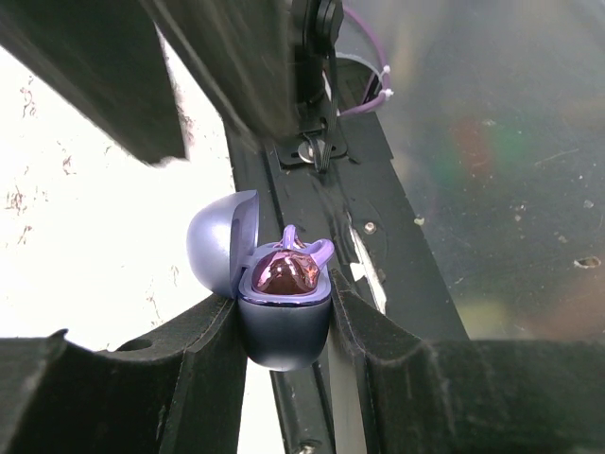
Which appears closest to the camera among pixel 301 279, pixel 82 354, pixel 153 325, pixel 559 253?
pixel 82 354

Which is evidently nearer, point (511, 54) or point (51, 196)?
point (51, 196)

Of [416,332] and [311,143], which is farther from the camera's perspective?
[311,143]

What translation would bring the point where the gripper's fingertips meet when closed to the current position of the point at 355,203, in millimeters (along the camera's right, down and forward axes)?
(54, -45, 200)

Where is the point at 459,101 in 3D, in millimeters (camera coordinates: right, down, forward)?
(174, -146, 414)

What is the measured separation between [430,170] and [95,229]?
32.2 centimetres

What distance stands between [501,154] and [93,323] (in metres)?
0.41

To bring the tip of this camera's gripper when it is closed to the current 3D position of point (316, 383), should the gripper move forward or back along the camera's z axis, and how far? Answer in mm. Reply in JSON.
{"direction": "forward", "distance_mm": 133}

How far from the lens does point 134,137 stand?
0.07 m

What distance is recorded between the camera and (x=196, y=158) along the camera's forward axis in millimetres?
371

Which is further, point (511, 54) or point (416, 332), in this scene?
point (511, 54)

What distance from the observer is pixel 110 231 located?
33.1 centimetres

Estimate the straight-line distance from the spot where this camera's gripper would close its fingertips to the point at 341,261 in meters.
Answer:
0.18

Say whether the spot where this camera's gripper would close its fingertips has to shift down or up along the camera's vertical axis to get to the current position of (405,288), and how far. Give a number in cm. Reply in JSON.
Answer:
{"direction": "down", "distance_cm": 3.0}

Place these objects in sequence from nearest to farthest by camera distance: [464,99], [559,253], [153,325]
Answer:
[153,325] < [559,253] < [464,99]

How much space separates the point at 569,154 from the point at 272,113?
431mm

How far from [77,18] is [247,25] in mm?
29

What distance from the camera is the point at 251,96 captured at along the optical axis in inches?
2.40

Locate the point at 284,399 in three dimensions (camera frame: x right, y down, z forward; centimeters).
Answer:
(-1.6, 12.5, 27.5)

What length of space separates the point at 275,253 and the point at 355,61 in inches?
16.00

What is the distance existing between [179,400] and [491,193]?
36.6 centimetres

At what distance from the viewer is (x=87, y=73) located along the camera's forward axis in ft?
0.20

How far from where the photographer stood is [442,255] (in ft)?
1.08

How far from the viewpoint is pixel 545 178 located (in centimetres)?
37.0

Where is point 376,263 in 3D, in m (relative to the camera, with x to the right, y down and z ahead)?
(0.062, 0.028, 0.323)

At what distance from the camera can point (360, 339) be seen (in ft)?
0.26

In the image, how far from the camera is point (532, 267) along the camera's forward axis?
32.6 cm
